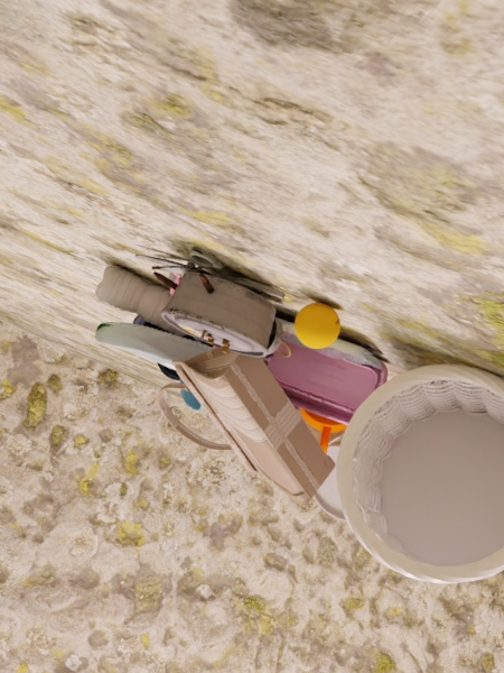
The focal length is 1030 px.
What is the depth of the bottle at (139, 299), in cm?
116.7
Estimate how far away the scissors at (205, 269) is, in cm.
95.7
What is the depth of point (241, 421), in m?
1.082
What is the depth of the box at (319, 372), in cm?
105.1
